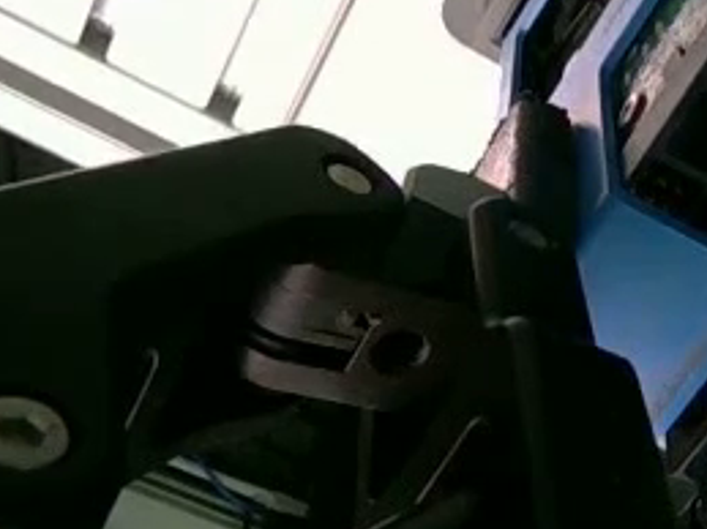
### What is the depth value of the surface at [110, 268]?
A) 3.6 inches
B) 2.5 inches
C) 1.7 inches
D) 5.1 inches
A)

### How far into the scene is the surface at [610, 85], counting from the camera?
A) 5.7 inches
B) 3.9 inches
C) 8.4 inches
A)

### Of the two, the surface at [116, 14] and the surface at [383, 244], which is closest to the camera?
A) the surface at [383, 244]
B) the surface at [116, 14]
A)

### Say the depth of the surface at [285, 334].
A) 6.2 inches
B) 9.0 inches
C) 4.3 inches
C)

